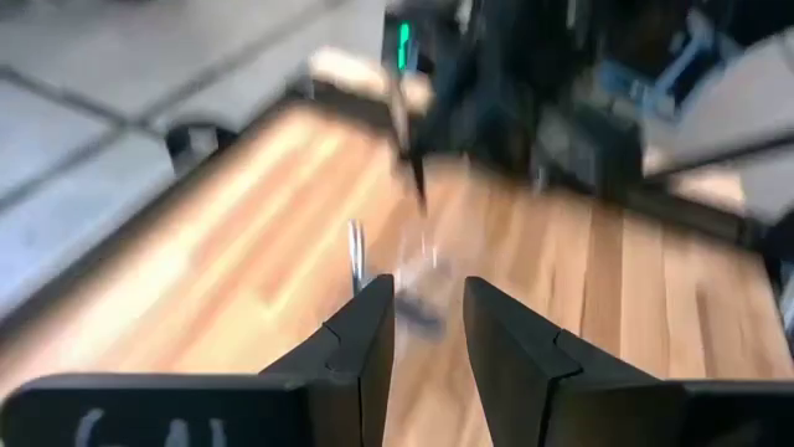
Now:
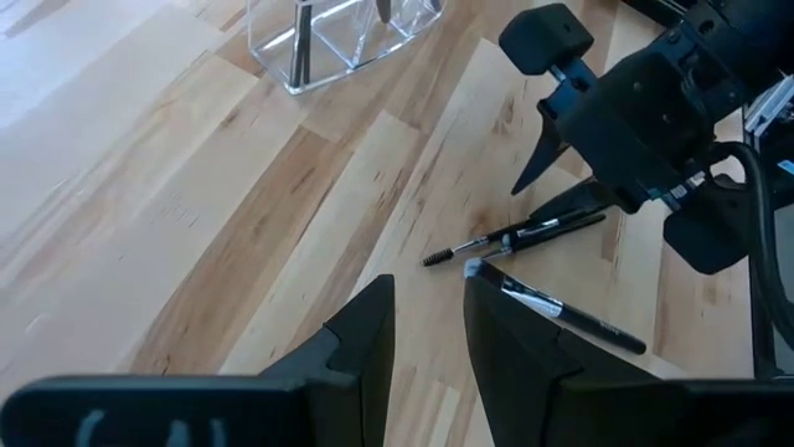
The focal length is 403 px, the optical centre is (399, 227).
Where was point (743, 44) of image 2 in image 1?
moved
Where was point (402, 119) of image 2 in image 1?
[446, 392]
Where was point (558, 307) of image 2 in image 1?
out of view
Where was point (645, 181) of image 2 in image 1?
moved
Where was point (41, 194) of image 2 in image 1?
out of view
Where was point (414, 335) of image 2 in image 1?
out of view
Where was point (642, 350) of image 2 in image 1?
out of view
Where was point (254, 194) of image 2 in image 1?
out of view
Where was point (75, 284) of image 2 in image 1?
out of view
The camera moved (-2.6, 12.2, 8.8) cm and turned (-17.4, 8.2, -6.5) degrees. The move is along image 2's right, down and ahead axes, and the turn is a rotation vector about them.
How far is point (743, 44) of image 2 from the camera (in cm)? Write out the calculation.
In image 1: it moved, so can't triangulate
Estimated depth: about 18.8 cm
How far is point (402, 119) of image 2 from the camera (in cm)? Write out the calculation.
In image 1: (446, 392)
Lens distortion: small
Without the rotation = (446, 392) rotated by (17.4, -8.2, 6.5) degrees = (376, 262)
Shift in y = 262 - 119 = 143 px
Pixels from centre = 262 - 227 = 35 px
Depth = (focal length * move down - pixels from centre * move ahead) / shift = (403 * 12.2 - 35 * 8.8) / 143 = (4916.6 - 308) / 143 = 4608.6 / 143 = 32.2 cm
